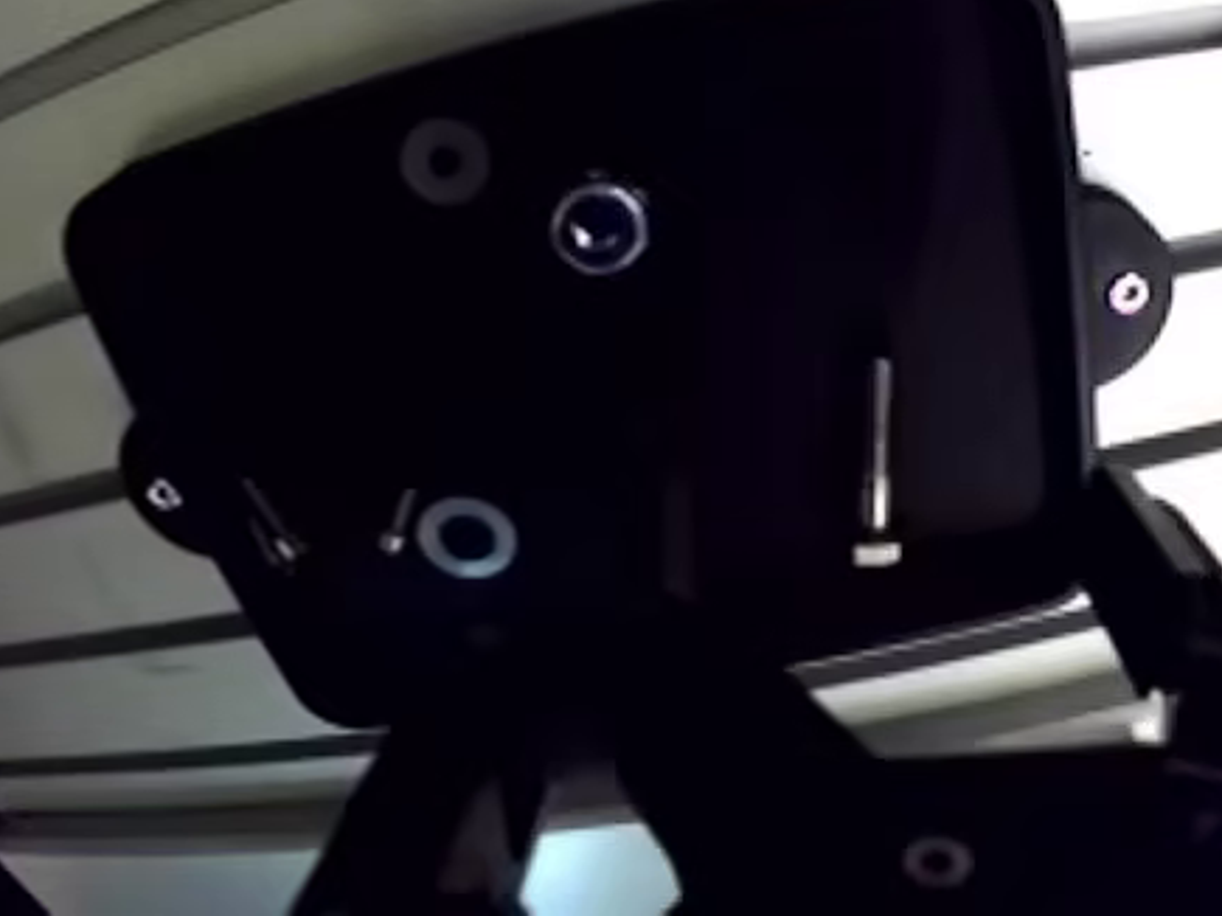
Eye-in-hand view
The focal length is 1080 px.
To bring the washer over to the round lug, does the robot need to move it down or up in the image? up
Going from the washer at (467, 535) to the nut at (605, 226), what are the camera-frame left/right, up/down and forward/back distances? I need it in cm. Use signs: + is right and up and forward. 4, 6, -4
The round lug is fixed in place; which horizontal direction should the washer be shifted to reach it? right
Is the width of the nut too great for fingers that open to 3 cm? No.
